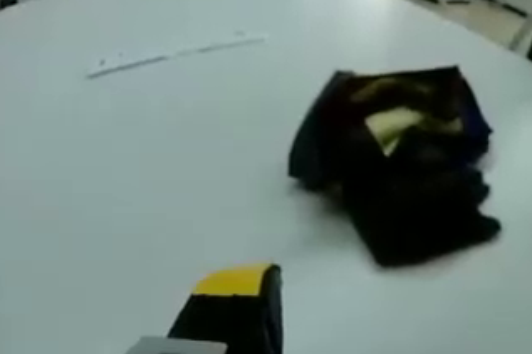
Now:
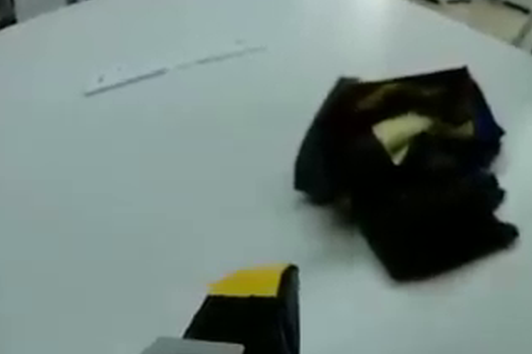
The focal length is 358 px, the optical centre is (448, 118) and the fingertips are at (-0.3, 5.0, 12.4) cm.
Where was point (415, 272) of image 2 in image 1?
[401, 260]
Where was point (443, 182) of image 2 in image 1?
[432, 174]
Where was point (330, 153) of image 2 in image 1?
[324, 143]
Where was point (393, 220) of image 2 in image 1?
[383, 210]
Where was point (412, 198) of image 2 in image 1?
[402, 189]
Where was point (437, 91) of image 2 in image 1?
[431, 88]
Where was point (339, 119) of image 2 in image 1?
[334, 111]
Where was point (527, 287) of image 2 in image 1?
[510, 280]
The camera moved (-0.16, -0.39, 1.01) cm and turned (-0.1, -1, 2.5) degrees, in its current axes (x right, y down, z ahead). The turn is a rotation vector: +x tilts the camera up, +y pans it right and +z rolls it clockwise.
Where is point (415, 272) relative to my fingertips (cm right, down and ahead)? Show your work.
In image 1: (401, 260)
Lens distortion: too large to triangulate
Depth by eye ~ 23.1 cm
Right of the camera ~ -2.3 cm
Down from the camera ~ 10.7 cm
From the fingertips = (right, down, depth) - fingertips = (-2.3, 10.7, 23.1) - (-0.3, 5.0, 12.4) = (-2.0, 5.7, 10.7) cm
Between the fingers? no
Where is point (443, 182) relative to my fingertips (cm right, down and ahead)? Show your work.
In image 1: (432, 174)
Lens distortion: small
Corrected for the turn = (432, 174) rotated by (0.1, 1, -2.5) degrees = (441, 174)
Shift in y = 174 - 182 = -8 px, too small to triangulate
Depth by eye ~ 25.9 cm
Right of the camera = (x - centre x) * depth / focal length = (443 - 448) * 25.9 / 358 = -0.4 cm
Down from the camera = (y - centre y) * depth / focal length = (182 - 118) * 25.9 / 358 = 4.6 cm
From the fingertips = (right, down, depth) - fingertips = (-0.4, 4.6, 25.9) - (-0.3, 5.0, 12.4) = (-0.1, -0.4, 13.5) cm
Between the fingers? no
